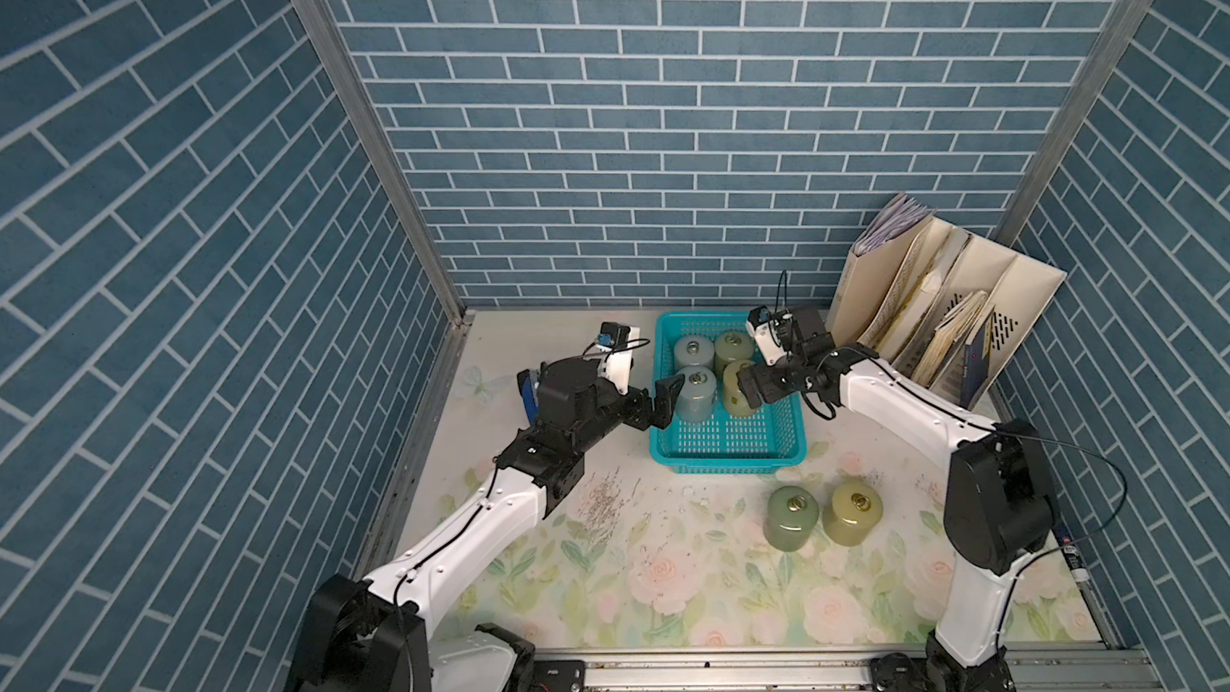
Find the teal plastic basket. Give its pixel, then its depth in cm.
(668, 328), 108.7 cm
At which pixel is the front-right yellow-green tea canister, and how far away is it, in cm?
(852, 514), 83.9 cm
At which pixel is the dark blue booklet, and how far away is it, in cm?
(976, 371), 97.8 cm
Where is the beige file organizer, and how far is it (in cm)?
(942, 304), 109.5 cm
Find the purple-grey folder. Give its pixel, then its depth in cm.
(904, 211), 99.1 cm
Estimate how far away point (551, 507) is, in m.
0.601
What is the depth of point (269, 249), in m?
0.720
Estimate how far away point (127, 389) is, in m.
0.532
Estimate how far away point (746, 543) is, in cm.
89.7
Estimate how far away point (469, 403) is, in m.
1.075
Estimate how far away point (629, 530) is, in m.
0.908
